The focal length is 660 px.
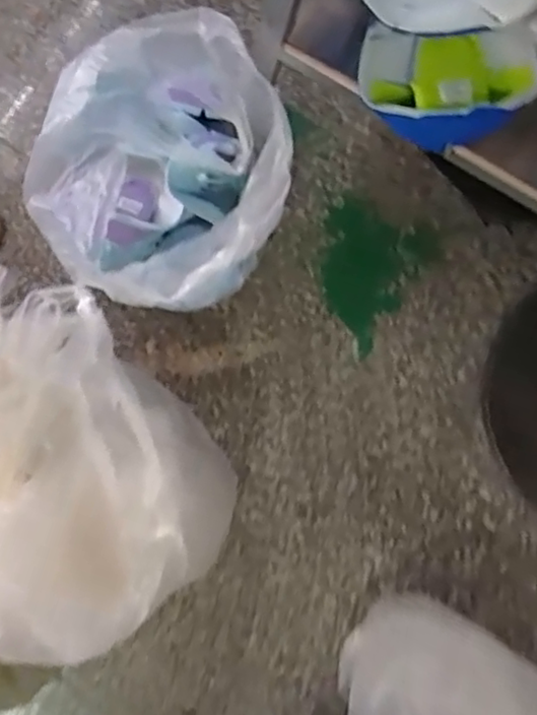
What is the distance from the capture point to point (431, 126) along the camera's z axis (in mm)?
650

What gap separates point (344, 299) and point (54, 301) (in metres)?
0.464

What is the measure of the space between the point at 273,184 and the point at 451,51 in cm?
25.6

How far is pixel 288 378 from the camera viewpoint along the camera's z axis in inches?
41.92

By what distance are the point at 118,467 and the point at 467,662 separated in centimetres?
50.0

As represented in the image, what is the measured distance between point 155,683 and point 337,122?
35.36 inches

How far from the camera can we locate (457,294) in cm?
109.1

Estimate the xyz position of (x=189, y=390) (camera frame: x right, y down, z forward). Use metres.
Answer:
(-0.128, 0.044, 1.049)

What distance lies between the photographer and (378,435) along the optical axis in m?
1.083

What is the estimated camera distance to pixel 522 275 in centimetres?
109.7

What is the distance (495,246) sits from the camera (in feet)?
3.590

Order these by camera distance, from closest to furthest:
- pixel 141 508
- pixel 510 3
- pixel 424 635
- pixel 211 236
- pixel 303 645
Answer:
1. pixel 510 3
2. pixel 141 508
3. pixel 211 236
4. pixel 424 635
5. pixel 303 645

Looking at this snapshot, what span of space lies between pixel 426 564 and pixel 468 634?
0.139m

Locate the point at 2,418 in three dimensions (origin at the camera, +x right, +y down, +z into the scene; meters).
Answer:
(-0.321, 0.071, 0.781)

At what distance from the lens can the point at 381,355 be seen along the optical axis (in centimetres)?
108.1

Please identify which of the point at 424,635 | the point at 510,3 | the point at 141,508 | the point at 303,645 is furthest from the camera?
the point at 303,645

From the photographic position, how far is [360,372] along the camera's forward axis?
3.527 feet

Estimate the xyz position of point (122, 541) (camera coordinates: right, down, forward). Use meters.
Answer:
(-0.166, 0.196, 0.764)

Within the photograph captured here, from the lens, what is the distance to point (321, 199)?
1071 millimetres

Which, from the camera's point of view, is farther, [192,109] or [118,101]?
[192,109]

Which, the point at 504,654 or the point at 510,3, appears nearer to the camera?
the point at 510,3

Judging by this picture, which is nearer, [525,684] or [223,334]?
[525,684]

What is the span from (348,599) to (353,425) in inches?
9.79
